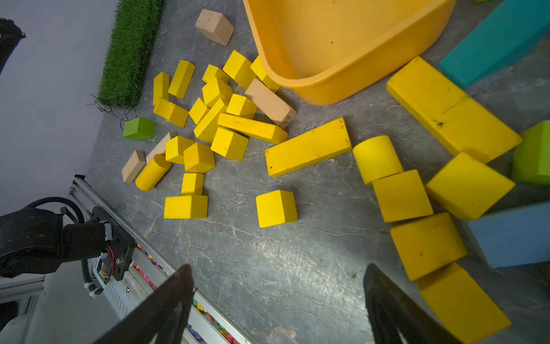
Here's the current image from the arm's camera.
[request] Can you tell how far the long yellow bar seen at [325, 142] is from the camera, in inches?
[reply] Close to 7.4 inches.
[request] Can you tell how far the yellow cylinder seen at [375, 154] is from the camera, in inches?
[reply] Close to 6.0 inches.
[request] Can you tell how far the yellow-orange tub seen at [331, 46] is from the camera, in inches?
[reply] Close to 8.4 inches.
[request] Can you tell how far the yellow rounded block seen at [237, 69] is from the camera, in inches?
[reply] Close to 9.6 inches.
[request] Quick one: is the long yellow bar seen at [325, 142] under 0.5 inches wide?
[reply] No
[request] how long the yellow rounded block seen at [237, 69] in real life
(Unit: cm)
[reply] It's 4.1 centimetres long.
